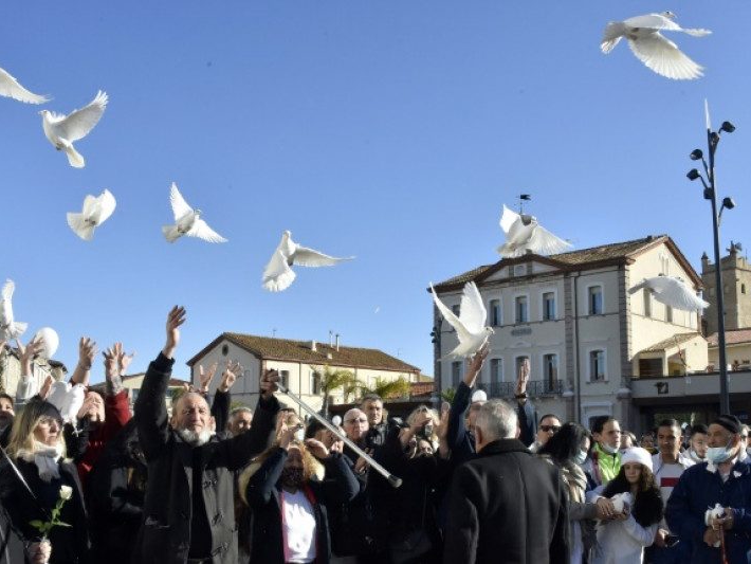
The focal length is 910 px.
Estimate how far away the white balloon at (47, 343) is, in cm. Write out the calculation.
Opposite edges: (47, 326), (47, 359)
Physical size ≈ 26.6 cm
Size in the image = 359 − 326 = 33 px
Distance = focal length × physical size / size in the image = 910 × 26.6 / 33 = 733.5 cm
